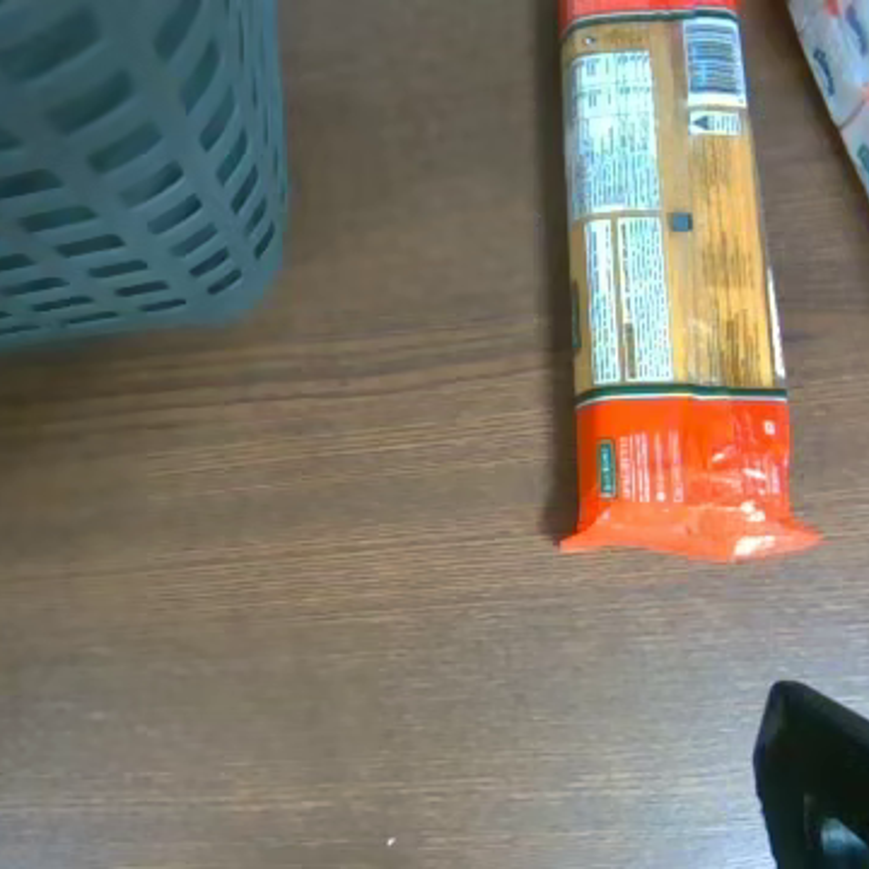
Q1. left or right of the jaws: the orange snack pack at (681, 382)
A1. right

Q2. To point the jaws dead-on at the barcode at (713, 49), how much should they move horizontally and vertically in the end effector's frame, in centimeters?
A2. right 15.5 cm / up 8.3 cm

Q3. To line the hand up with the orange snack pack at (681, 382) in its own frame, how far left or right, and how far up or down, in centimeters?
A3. right 12.5 cm / down 4.3 cm

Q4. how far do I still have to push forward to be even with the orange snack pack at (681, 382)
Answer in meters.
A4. 0.229 m

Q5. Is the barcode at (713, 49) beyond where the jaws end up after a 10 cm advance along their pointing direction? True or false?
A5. true

